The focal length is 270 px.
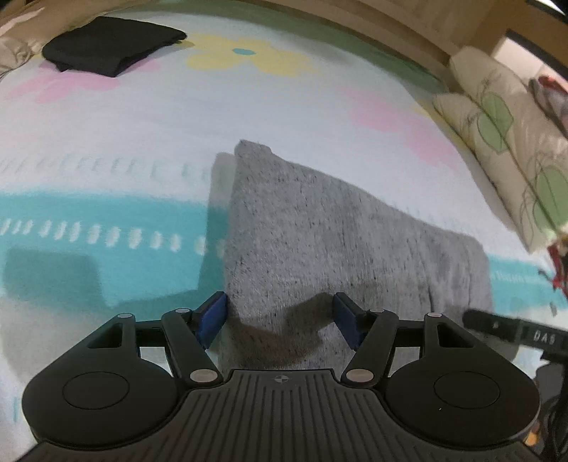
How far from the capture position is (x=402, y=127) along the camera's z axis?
41.6 cm

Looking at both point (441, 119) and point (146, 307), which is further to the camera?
point (441, 119)

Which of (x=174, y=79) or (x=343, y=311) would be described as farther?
(x=174, y=79)

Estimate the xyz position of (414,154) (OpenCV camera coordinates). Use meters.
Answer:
(0.230, -0.136, 0.368)

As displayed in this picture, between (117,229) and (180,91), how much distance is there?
0.213 meters

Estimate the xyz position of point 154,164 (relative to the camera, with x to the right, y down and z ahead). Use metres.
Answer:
(-0.106, -0.063, 0.204)

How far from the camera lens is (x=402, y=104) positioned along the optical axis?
51.3 cm

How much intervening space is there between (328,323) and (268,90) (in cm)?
32.7

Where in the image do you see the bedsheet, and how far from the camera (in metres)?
(107, 142), 0.201 metres

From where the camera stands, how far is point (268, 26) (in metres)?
0.592

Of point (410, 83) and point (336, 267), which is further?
point (410, 83)

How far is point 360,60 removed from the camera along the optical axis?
0.629 metres

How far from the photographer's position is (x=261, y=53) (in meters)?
0.434

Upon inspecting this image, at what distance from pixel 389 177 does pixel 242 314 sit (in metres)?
0.258

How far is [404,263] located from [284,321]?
0.364 ft

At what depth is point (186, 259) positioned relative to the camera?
0.170 metres

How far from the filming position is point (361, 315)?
0.107 m

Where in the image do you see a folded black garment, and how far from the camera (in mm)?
[110, 44], 284 mm

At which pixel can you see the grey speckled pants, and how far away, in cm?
(320, 227), 18.0 cm

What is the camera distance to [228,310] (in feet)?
0.455
